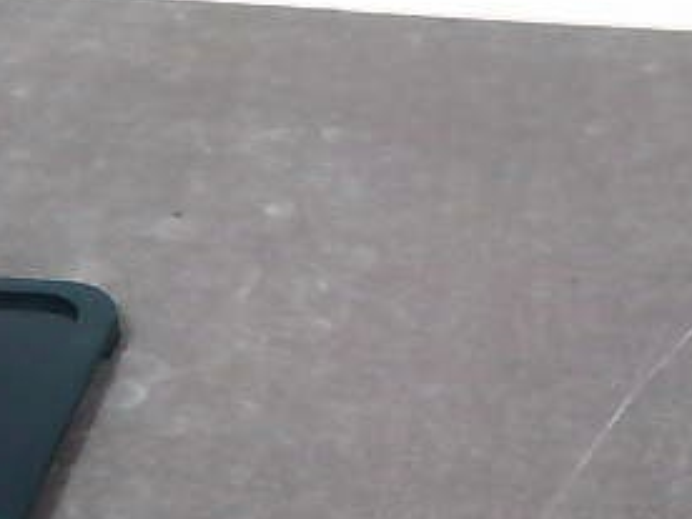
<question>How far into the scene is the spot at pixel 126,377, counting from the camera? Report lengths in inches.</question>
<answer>It's 14.2 inches away.</answer>
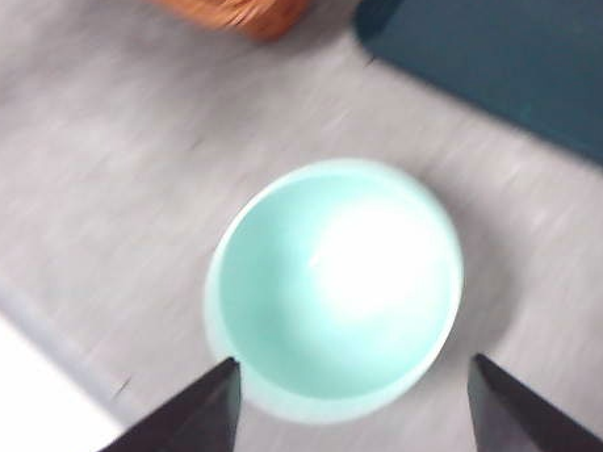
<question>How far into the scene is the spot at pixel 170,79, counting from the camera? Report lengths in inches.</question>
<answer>It's 16.4 inches away.</answer>
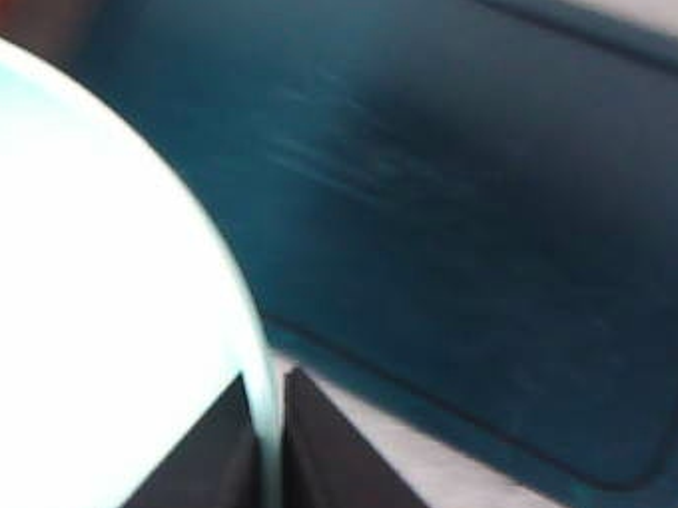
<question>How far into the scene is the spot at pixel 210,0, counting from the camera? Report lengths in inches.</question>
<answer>It's 13.7 inches away.</answer>
